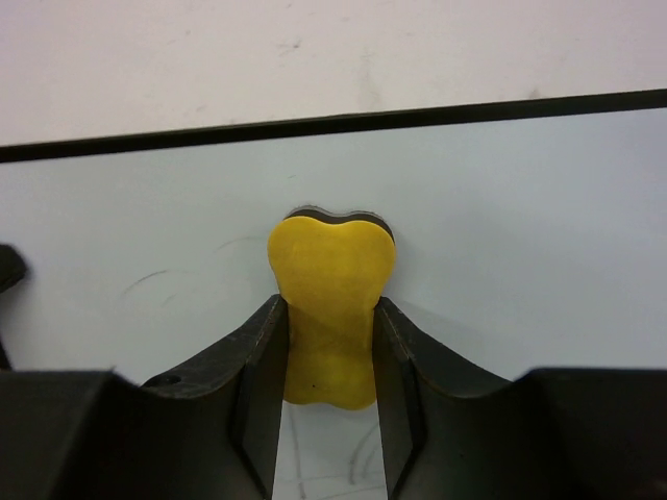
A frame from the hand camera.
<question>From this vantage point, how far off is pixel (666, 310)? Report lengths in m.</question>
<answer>Approximately 0.149 m.</answer>
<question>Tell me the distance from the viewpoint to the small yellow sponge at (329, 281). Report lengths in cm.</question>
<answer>Maybe 13.1 cm.</answer>
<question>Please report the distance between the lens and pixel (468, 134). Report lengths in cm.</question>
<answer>Approximately 12.5 cm.</answer>
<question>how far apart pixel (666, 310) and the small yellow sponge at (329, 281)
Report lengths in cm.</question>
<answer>About 12.5 cm.</answer>
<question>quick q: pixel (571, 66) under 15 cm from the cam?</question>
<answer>No</answer>
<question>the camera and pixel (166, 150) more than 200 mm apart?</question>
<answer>No</answer>
